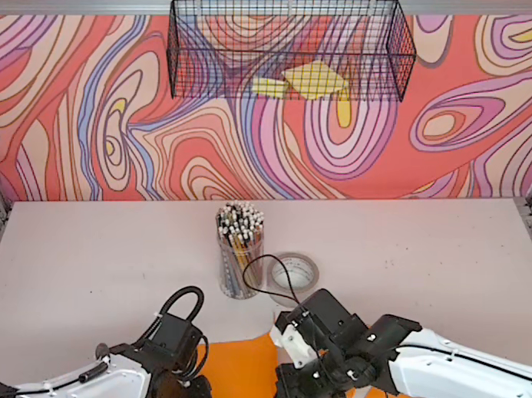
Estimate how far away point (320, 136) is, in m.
1.152
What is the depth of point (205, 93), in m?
1.077
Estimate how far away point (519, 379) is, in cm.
51.4
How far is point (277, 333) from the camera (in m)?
0.826
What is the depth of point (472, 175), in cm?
123.5
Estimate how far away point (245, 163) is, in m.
1.201
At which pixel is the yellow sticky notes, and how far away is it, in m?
(316, 80), 0.934 m
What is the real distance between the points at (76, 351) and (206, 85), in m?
0.596
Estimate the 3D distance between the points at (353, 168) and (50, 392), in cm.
86.7
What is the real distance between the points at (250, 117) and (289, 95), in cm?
25.8
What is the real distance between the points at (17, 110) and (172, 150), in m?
0.308
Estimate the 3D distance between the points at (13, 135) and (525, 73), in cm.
99.5
